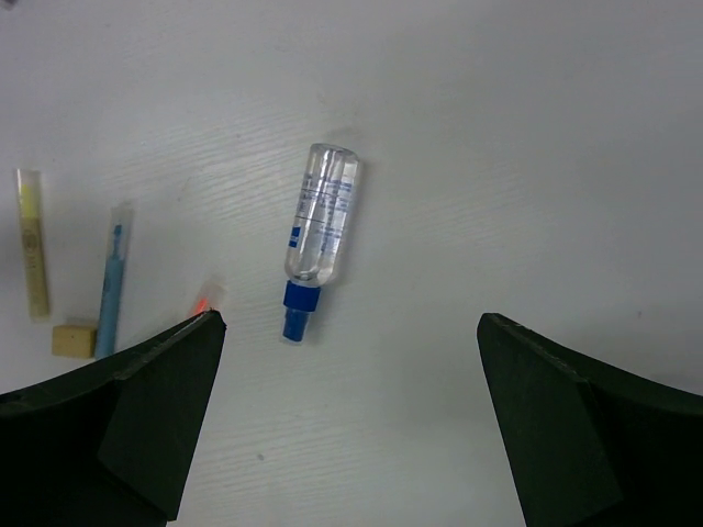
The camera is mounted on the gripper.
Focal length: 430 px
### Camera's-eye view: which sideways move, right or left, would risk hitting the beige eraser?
Left.

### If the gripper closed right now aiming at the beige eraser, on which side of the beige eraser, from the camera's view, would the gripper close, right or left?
Right.

